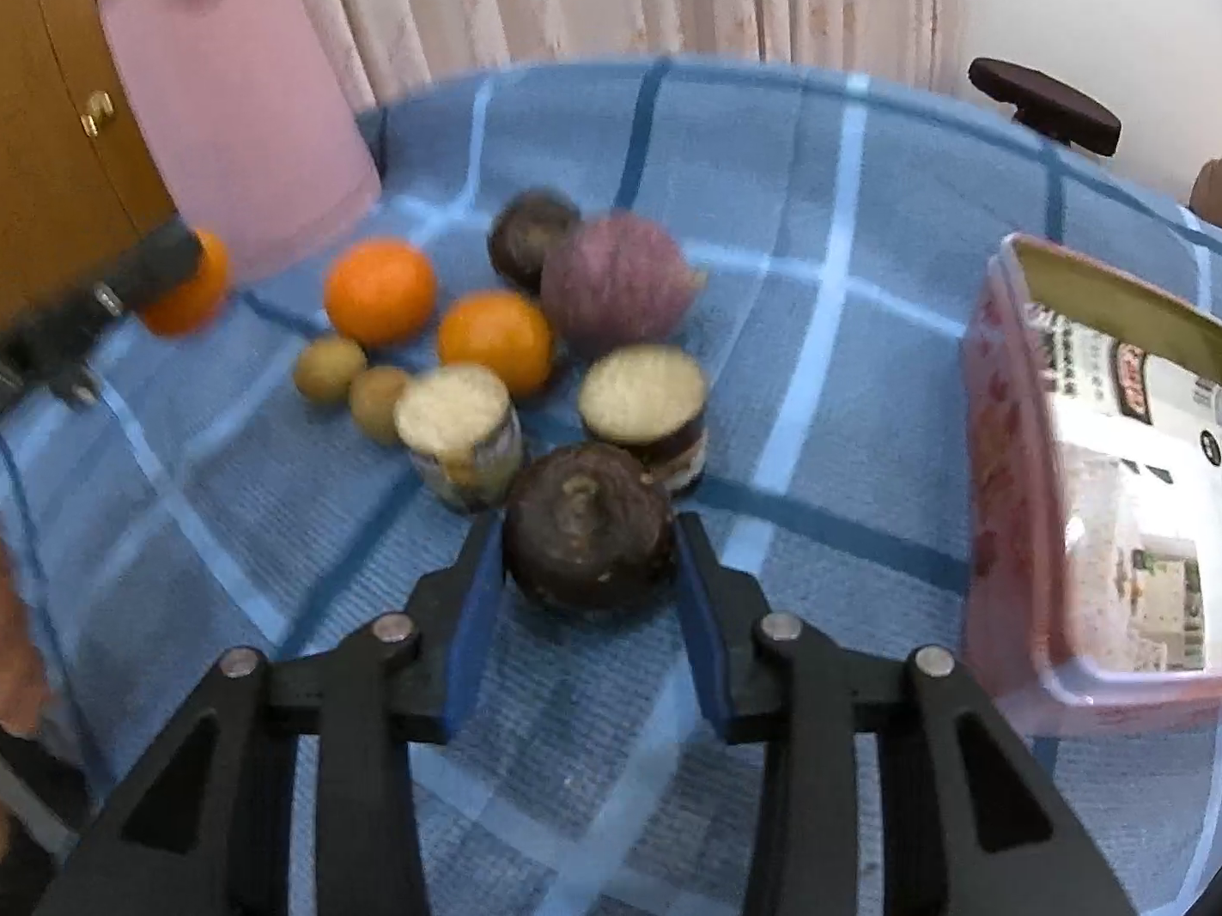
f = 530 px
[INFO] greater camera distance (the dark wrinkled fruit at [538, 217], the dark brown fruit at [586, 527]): dark wrinkled fruit
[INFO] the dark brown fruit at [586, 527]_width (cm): 3.7
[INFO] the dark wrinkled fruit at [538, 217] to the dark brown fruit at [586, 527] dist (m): 0.138
